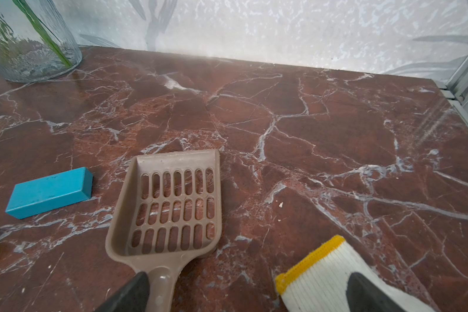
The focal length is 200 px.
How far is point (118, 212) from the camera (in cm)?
16.6
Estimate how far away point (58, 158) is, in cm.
23.0
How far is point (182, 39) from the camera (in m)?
0.401
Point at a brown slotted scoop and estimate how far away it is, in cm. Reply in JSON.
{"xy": [166, 226], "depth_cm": 18.0}
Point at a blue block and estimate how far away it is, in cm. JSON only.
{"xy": [44, 194], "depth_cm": 18.4}
